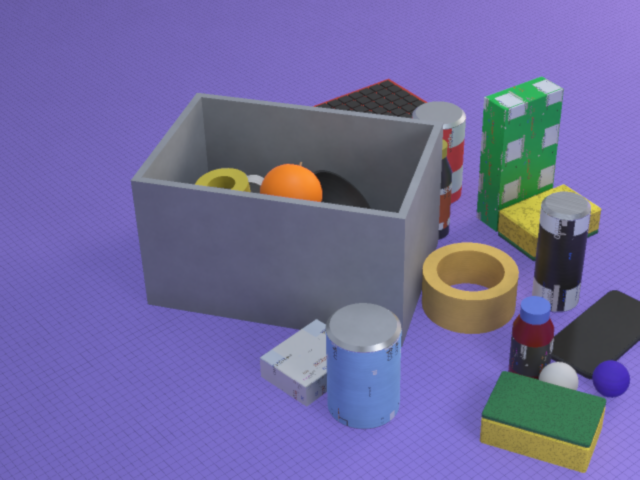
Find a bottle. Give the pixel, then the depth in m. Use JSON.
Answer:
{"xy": [531, 338], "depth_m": 1.196}

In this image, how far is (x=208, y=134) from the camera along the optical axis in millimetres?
1436

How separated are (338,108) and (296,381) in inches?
23.08

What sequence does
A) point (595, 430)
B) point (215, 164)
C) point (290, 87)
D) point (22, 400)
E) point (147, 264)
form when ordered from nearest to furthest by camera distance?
point (595, 430), point (22, 400), point (147, 264), point (215, 164), point (290, 87)

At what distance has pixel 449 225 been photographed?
145.7 cm

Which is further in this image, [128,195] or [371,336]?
[128,195]

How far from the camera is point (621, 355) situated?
126.4 centimetres

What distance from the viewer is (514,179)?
142.9 cm

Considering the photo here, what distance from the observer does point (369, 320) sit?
115.6cm

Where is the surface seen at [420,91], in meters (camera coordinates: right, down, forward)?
(0.150, -0.221, 1.759)

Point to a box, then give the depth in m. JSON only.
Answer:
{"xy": [518, 146], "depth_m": 1.403}

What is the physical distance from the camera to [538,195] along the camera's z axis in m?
1.457

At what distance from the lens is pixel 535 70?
1804mm

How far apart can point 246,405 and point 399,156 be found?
354 millimetres

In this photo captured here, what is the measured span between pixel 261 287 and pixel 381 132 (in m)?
0.233

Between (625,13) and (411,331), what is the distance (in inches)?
35.55

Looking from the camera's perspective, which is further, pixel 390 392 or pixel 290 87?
pixel 290 87

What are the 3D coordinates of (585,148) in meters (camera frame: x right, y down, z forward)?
(0.364, -0.125, 1.616)

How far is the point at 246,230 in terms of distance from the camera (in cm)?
125.6
